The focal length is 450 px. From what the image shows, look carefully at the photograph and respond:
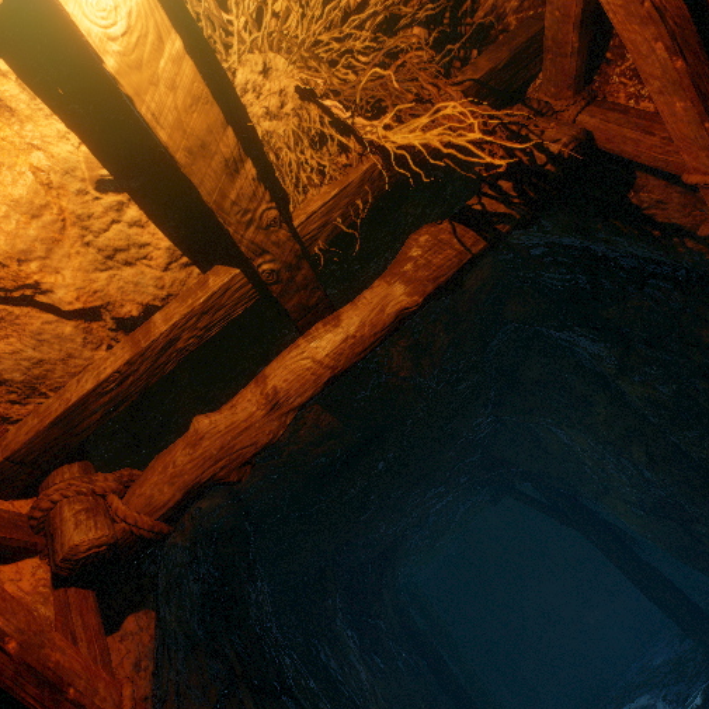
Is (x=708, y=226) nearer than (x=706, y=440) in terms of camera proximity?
Yes

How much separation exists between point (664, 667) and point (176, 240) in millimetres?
12709

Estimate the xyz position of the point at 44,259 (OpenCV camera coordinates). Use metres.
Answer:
(-1.54, -0.47, 2.07)

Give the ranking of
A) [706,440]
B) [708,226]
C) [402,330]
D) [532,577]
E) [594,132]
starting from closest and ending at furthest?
[594,132]
[708,226]
[402,330]
[706,440]
[532,577]

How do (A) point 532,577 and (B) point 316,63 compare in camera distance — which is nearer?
(B) point 316,63

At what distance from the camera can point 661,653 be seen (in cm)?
1169

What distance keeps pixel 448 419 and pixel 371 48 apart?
5579mm

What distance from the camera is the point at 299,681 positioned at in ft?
16.3

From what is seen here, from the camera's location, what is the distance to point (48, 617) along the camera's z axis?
2281mm

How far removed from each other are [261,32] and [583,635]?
15639mm

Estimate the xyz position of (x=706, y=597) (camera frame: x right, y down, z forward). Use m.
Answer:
(8.10, 5.57, 11.62)

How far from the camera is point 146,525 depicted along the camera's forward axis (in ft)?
8.35

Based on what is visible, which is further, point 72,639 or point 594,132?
point 594,132

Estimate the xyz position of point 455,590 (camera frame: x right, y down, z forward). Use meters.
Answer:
(2.97, 7.06, 14.46)

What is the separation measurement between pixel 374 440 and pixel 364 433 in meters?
0.62

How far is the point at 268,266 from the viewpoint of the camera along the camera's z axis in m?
2.38

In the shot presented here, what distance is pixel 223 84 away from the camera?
2.05 meters

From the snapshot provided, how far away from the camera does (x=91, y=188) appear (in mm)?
2055

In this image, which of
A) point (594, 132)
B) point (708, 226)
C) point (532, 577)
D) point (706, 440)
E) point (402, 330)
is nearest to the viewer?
point (594, 132)

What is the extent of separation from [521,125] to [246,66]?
173 centimetres

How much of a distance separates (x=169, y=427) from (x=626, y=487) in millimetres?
7300

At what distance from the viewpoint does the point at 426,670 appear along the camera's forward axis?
36.0ft

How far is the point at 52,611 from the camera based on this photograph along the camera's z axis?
232 centimetres
